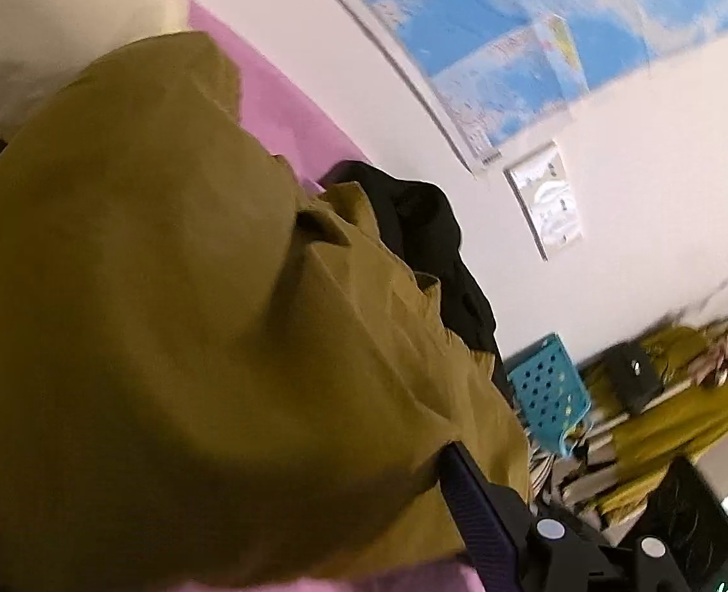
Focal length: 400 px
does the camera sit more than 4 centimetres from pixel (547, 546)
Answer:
Yep
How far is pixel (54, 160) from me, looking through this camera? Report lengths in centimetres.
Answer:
Approximately 7.2 centimetres.
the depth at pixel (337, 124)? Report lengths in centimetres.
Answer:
It's 40.4 centimetres away.
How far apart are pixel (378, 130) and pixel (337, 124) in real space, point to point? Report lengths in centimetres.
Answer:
Straight line: 4.8 centimetres.
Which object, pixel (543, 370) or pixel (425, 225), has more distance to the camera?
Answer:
Pixel (543, 370) is more distant.
